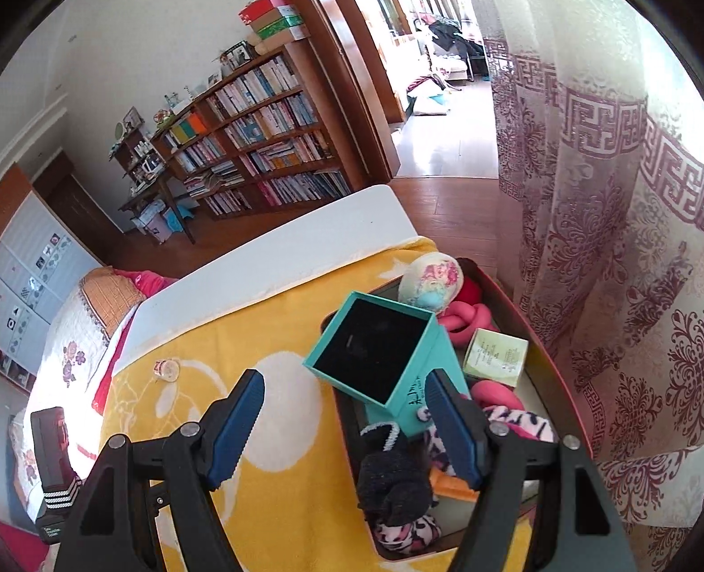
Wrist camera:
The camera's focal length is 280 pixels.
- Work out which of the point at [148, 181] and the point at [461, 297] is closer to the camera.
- The point at [461, 297]
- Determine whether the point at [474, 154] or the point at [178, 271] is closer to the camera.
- The point at [474, 154]
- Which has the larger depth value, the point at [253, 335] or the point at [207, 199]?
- The point at [207, 199]
